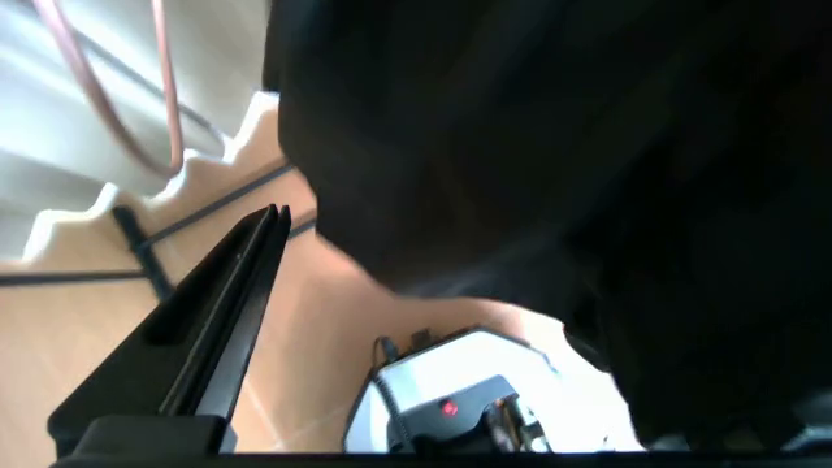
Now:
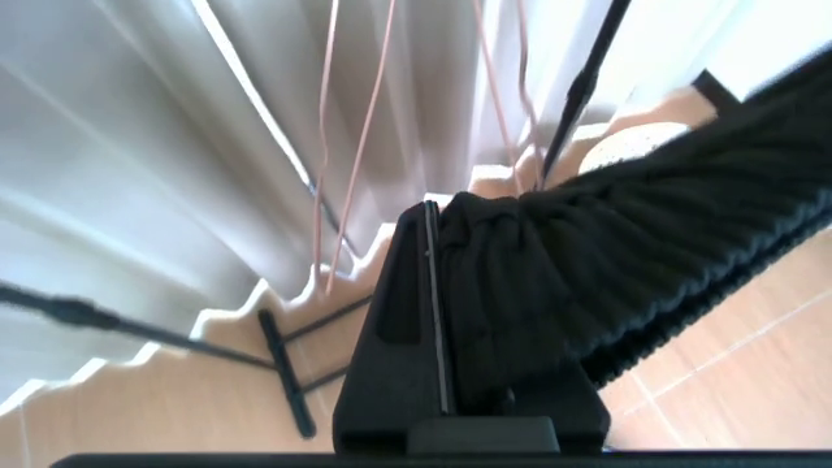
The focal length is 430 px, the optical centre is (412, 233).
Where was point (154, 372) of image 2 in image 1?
out of view
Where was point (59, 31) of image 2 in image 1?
out of view
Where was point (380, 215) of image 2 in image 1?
[246, 83]
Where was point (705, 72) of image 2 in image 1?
out of view
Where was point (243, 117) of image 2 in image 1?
out of view
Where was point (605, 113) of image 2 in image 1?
out of view
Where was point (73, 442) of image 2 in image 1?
out of view
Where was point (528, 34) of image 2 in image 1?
out of view
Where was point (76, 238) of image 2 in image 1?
out of view
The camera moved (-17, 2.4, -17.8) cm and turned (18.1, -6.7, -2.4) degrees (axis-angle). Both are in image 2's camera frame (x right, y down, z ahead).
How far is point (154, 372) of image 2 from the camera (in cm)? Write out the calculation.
Match in image 1: out of view, so can't triangulate
Estimated depth ≈ 131.6 cm
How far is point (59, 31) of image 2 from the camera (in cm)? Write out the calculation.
Match in image 1: out of view, so can't triangulate
Estimated depth ≈ 48.2 cm
